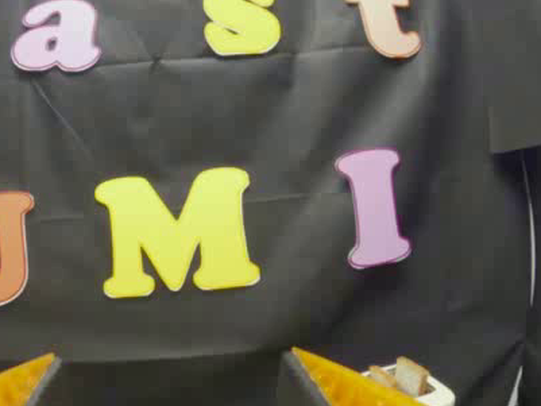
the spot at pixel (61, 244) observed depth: 893 mm
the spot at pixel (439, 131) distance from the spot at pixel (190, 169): 680 mm
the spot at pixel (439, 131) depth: 1122 mm
